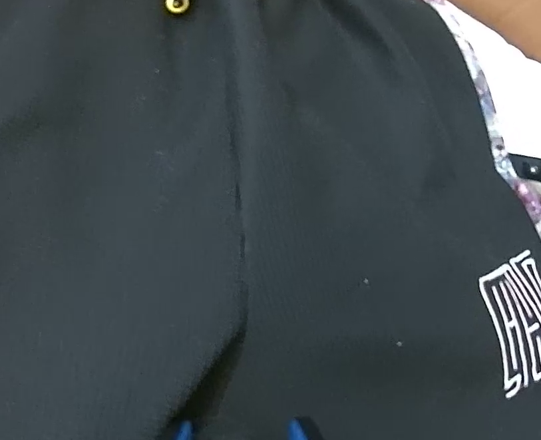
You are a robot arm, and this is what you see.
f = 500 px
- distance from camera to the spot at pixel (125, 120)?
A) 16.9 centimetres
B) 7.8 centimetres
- A)
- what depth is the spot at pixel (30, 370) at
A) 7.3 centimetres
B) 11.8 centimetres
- B)
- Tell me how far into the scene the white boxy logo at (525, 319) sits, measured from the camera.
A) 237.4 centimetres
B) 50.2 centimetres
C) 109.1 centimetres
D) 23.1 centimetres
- D)
